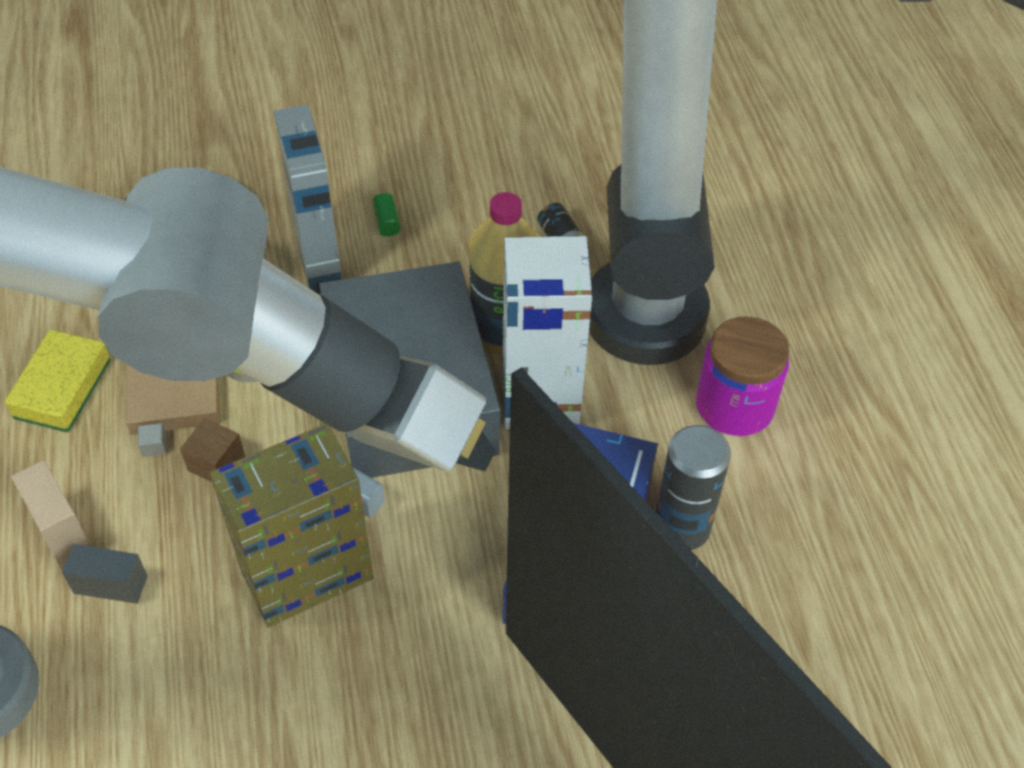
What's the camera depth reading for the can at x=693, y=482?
The depth is 111 centimeters.
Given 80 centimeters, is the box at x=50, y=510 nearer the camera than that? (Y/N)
N
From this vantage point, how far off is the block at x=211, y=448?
It's roughly 122 centimeters from the lens.
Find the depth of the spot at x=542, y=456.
Its depth is about 81 centimeters.
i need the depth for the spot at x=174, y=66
Around 159 centimeters.
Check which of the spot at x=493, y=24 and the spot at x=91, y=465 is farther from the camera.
The spot at x=493, y=24.
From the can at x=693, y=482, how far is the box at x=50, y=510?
The distance is about 55 centimeters.
